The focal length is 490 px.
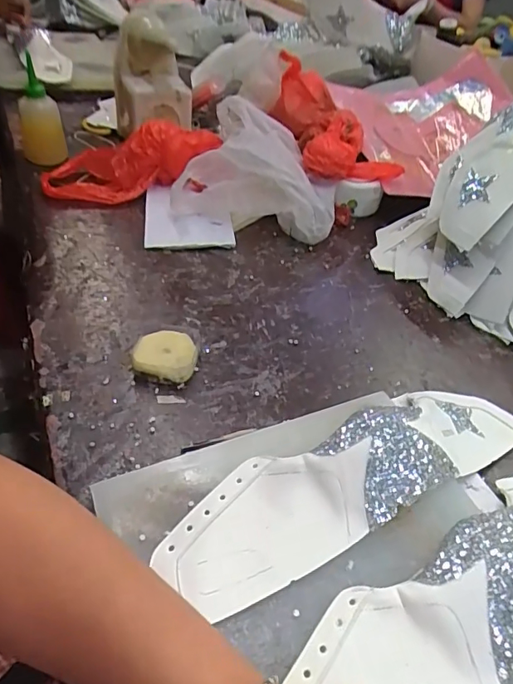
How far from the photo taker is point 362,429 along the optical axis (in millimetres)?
382

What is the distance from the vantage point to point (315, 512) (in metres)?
0.349

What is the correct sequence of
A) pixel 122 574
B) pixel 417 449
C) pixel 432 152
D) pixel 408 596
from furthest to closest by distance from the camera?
pixel 432 152, pixel 417 449, pixel 408 596, pixel 122 574

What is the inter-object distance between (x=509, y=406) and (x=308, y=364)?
221mm

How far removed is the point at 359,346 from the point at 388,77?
2.454ft

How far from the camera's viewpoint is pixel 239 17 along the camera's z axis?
127.6 centimetres

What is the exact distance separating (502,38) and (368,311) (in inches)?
27.43

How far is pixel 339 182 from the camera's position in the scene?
76.0 centimetres

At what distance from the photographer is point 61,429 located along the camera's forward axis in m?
0.448

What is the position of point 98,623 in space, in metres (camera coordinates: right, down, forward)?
(-0.076, 0.135, 0.234)

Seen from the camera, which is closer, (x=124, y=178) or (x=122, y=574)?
(x=122, y=574)

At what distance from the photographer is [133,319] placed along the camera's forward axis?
56.2cm

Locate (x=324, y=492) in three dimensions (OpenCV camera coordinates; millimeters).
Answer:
(50, 111, 357)

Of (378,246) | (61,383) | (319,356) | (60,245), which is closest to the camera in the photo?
(61,383)

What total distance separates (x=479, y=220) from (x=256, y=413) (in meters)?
0.366

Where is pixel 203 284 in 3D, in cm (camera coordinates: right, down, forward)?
(-6.8, -7.5, 63.2)

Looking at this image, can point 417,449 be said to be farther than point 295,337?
No

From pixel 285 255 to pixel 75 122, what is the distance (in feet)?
2.005

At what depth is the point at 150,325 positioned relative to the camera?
0.527 metres

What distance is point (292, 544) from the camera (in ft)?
1.097

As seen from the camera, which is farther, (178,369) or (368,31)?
(368,31)

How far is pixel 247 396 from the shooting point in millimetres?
498

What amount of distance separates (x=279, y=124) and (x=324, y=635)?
29.23 inches
